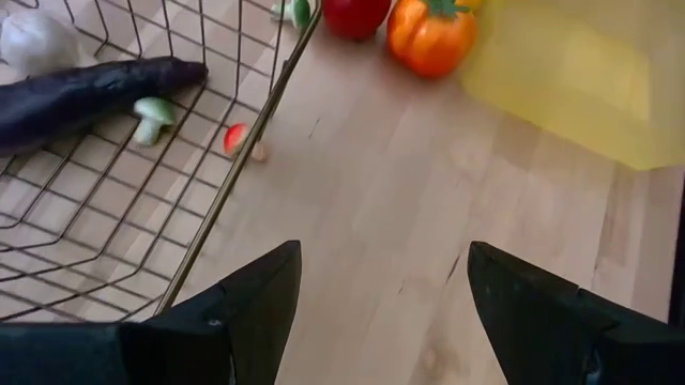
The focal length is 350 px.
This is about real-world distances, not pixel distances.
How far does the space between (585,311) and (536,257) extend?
0.300 metres

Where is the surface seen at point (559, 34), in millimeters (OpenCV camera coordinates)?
(253, -192, 407)

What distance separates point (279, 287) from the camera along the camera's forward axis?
0.281ft

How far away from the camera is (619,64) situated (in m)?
0.416

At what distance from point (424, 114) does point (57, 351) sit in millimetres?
335

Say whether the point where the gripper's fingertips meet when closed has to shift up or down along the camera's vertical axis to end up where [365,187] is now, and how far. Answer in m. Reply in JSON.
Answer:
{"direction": "up", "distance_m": 0.027}

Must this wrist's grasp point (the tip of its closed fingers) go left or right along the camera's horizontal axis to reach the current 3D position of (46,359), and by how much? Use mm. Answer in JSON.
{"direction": "left", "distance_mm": 41}

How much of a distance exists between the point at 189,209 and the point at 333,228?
0.115 meters

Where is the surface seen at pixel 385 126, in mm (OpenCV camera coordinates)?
(38, -65, 325)

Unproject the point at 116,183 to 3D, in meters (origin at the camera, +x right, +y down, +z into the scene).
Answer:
(-0.175, -0.010, 0.261)

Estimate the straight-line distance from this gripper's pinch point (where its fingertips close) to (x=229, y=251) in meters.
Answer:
0.191

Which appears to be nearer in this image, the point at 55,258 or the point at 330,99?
the point at 55,258

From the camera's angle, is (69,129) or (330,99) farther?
(330,99)

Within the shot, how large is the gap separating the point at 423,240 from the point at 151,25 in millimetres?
304

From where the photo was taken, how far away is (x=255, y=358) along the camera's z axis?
7.0 centimetres

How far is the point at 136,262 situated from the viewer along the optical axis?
25.3 cm

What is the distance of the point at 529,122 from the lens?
0.364 metres

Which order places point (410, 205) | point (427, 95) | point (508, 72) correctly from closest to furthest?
1. point (410, 205)
2. point (427, 95)
3. point (508, 72)

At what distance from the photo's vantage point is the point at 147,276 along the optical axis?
0.252m

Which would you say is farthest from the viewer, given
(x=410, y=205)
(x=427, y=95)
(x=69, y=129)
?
(x=427, y=95)

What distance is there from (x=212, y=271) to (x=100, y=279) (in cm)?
7.6

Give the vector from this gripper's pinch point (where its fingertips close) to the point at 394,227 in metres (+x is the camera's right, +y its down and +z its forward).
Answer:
(0.032, 0.008, 0.194)

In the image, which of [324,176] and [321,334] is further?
[324,176]

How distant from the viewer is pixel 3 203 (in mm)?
242

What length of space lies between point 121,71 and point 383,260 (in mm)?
247

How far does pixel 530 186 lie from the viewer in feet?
1.132

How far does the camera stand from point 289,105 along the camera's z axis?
30.9cm
